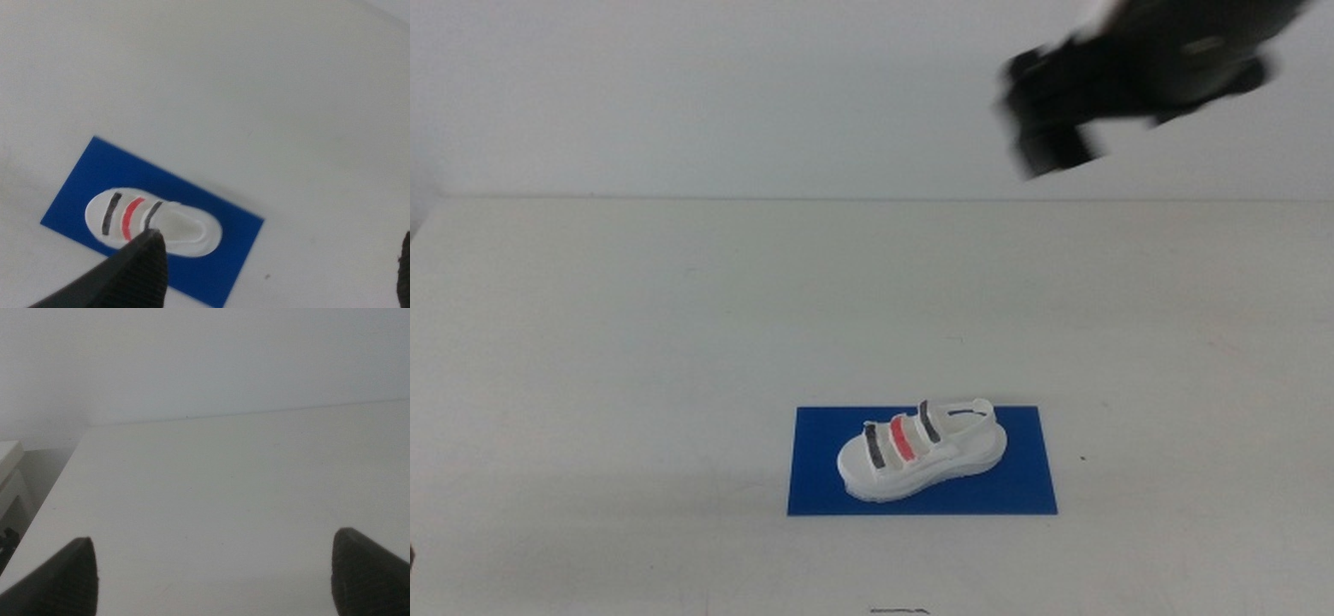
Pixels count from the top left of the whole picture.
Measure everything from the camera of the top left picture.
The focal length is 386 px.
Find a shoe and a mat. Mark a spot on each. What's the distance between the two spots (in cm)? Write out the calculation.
Shoe: pixel (148, 221), depth ~ 37.3 cm
Mat: pixel (238, 235), depth ~ 41.5 cm
Gap across the image ~ 8.7 cm
Depth gap = 41.5 - 37.3 = 4.2 cm
Total distance = sqrt(gap across the image**2 + depth gap**2) = sqrt(8.7**2 + 4.2**2) = 9.7 cm
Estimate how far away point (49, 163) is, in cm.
39.7
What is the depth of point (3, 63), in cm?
40.9
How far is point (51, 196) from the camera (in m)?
0.391
